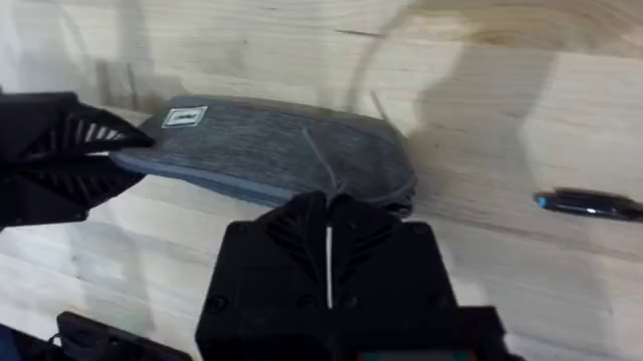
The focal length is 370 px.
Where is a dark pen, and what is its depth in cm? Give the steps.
Location: (581, 202)
Edge pixels: (587, 216), (590, 191)
Size in pixels = √((590 - 587)² + (216 - 191)²) = 25 px
Physical size ≈ 1.8 cm
Depth = focal length × physical size / size in pixels = 370 × 1.8 / 25 = 26.6 cm
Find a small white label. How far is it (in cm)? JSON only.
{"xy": [184, 116], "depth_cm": 29.2}
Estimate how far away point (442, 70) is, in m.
0.26
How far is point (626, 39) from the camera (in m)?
0.23
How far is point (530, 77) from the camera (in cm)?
25.0
